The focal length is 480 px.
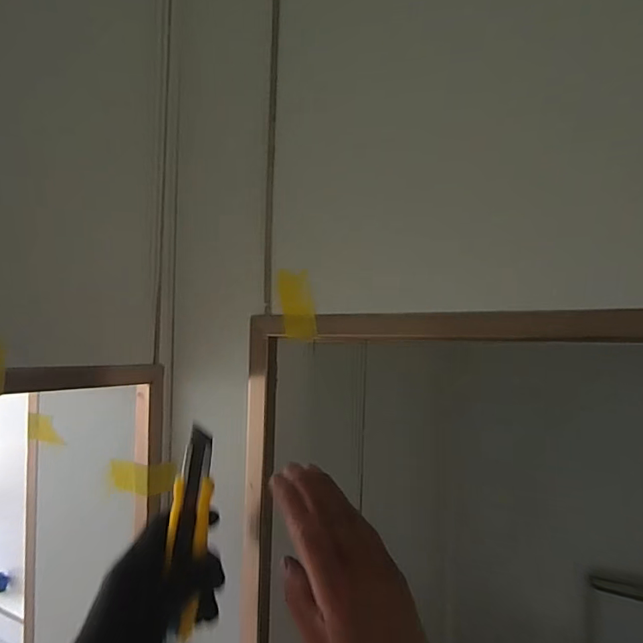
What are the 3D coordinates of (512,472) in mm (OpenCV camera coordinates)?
(649, 527, 1717)

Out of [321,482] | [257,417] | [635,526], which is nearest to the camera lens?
[321,482]

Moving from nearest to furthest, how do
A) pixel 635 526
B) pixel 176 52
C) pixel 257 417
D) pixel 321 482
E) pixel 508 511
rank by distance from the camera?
pixel 321 482 < pixel 257 417 < pixel 176 52 < pixel 635 526 < pixel 508 511

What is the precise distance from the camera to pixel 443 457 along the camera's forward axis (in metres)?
1.76

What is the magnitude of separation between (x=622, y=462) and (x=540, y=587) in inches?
18.84

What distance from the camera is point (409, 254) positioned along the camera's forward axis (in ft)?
2.14

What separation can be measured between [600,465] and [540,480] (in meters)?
0.18

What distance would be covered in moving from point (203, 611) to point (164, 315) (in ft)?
0.88

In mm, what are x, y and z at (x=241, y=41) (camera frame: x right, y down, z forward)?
(-88, -294, 522)

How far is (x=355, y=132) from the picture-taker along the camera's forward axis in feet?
1.99

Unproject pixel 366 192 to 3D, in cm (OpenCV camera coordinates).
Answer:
(5.3, -16.2, 63.7)

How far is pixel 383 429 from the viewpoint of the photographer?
175.3 cm

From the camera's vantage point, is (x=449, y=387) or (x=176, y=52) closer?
(x=176, y=52)

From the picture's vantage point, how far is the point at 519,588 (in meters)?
1.61

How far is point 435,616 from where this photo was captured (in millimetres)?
1593

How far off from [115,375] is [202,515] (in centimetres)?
16.1

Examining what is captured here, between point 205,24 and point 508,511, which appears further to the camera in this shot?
point 508,511

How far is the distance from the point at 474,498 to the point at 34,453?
156.2cm

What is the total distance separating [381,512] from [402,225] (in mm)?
1320

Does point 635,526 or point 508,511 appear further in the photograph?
point 508,511

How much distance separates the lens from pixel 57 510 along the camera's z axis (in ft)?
1.65

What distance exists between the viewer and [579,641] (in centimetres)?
152.8

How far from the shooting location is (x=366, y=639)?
284 millimetres
